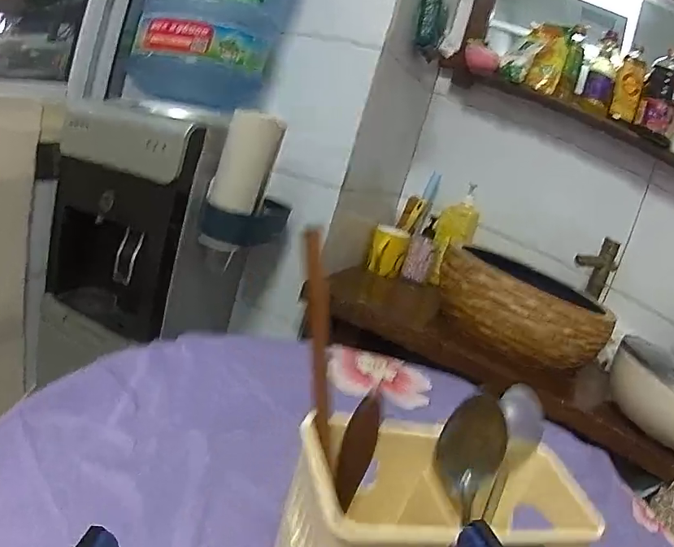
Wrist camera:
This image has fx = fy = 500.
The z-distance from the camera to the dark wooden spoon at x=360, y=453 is 205 mm.
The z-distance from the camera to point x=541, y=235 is 1193 mm.
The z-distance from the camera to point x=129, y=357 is 474 mm.
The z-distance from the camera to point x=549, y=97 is 1059 mm.
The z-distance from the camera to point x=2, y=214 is 792 mm.
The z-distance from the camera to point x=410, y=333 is 875 mm.
